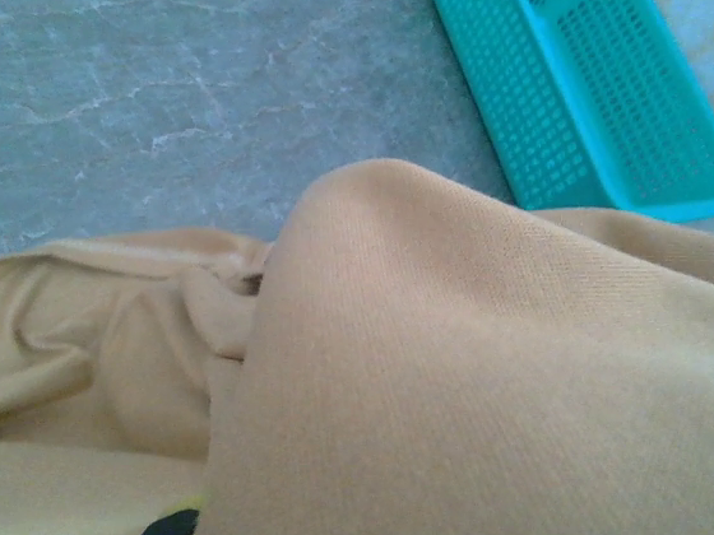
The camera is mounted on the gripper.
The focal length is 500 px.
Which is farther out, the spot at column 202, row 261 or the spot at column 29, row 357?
The spot at column 202, row 261
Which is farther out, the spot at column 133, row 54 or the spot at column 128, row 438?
The spot at column 133, row 54
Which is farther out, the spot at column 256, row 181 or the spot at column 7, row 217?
The spot at column 256, row 181
